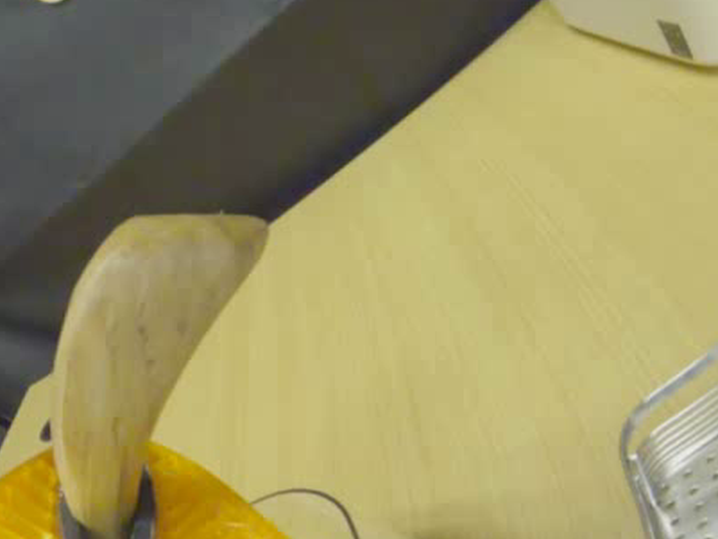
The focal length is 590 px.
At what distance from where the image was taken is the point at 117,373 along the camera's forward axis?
0.293ft

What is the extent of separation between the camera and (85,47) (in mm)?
504

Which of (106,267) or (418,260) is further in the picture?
(418,260)

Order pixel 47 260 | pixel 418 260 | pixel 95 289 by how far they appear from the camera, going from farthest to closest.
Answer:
pixel 47 260 > pixel 418 260 > pixel 95 289

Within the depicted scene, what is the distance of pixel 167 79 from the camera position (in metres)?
0.535

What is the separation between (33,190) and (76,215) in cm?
6.4

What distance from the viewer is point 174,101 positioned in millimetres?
551

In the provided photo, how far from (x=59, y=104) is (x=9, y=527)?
1.917 feet

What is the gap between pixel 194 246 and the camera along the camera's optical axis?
93 millimetres

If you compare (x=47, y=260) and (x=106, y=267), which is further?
(x=47, y=260)

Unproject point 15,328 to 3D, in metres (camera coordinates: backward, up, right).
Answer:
(-0.800, -0.113, -0.525)

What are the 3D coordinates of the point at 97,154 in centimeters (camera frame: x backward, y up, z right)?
(-58.7, 14.5, -28.1)

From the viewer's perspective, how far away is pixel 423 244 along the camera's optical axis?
0.467 metres

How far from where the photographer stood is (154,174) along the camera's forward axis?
0.612 metres

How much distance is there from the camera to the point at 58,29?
48.7cm

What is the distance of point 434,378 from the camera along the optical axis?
14.71 inches

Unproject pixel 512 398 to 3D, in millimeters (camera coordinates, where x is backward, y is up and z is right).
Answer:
(-326, -81, 95)

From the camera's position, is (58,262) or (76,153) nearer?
(76,153)

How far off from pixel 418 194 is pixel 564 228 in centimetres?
16.6

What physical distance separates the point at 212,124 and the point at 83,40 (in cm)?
16.6

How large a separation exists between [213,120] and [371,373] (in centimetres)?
34.1

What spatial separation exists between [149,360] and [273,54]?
1.662 feet

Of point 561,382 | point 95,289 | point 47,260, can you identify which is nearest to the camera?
point 95,289
